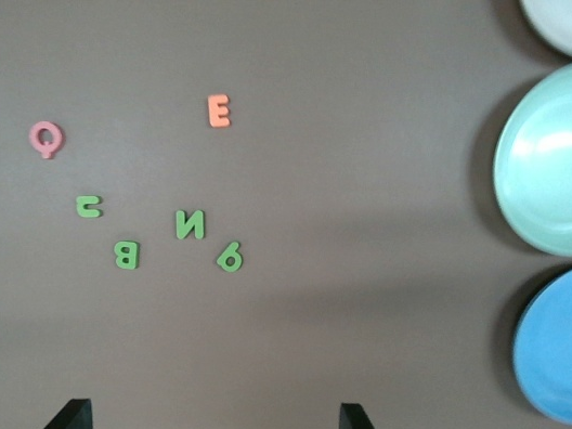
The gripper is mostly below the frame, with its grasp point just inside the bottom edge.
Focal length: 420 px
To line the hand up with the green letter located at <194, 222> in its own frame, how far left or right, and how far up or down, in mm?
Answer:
The gripper should go 44 millimeters left and 82 millimeters up.
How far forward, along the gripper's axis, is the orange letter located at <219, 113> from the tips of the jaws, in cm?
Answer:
29.9 centimeters along the approach axis.
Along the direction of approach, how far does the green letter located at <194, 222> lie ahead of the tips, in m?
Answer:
Around 0.309 meters forward.
